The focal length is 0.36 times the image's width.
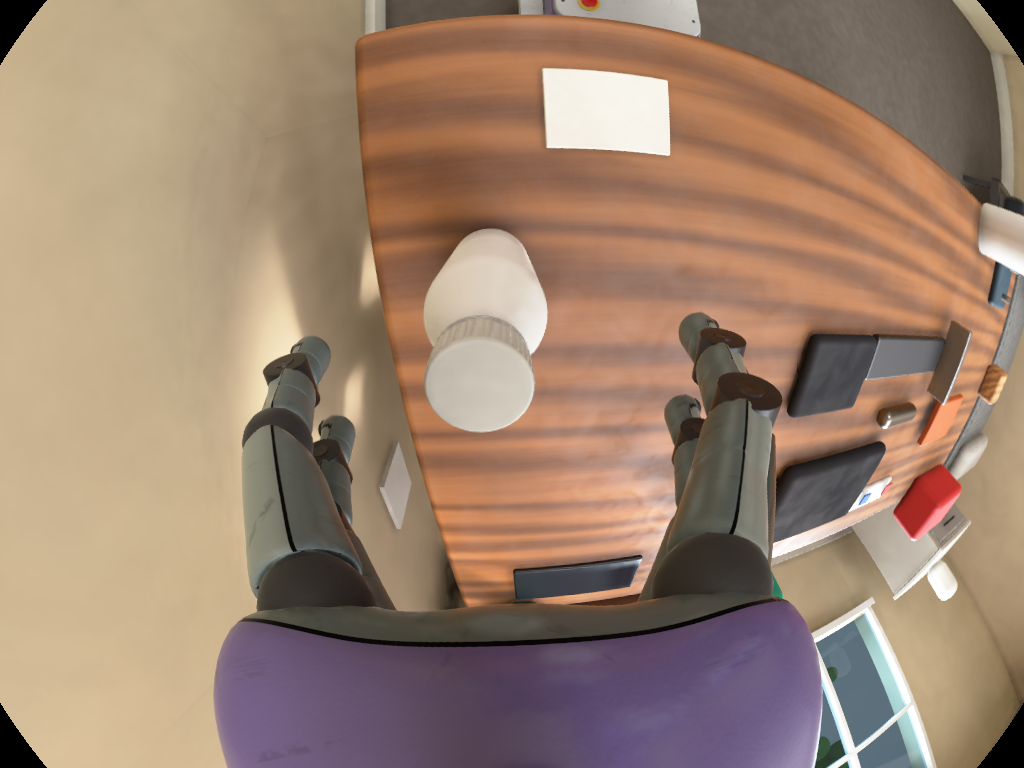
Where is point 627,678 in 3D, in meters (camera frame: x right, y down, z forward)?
(0.010, 0.026, 0.024)

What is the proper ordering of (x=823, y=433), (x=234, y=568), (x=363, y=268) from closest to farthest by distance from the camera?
(x=234, y=568) < (x=823, y=433) < (x=363, y=268)

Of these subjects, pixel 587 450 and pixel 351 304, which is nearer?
pixel 587 450

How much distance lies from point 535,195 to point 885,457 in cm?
74.8

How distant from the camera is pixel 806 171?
202 mm

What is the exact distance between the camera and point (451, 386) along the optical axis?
102mm

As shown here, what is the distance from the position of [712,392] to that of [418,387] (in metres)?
0.250

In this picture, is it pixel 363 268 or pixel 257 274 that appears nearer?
pixel 257 274

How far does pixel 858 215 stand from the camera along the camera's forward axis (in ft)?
0.705

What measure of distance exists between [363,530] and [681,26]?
49.21 inches

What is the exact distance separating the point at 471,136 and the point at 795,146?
0.267m

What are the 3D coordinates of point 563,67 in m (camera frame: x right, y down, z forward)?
(0.034, -0.211, 0.176)

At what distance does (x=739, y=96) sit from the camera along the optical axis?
0.581 ft

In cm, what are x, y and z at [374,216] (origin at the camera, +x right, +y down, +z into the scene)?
(-9.7, -11.9, 22.6)

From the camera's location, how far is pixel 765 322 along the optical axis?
0.904ft

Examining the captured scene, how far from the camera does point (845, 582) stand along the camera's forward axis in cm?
151.8

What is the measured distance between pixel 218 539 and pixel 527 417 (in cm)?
33.8

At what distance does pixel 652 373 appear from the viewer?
0.980 ft

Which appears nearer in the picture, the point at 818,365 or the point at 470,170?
the point at 470,170

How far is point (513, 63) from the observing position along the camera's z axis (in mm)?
175

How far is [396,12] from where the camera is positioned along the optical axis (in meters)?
0.572

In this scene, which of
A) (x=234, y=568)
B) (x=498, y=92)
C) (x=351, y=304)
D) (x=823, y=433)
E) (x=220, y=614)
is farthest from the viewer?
(x=351, y=304)

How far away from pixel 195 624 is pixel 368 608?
36.5cm
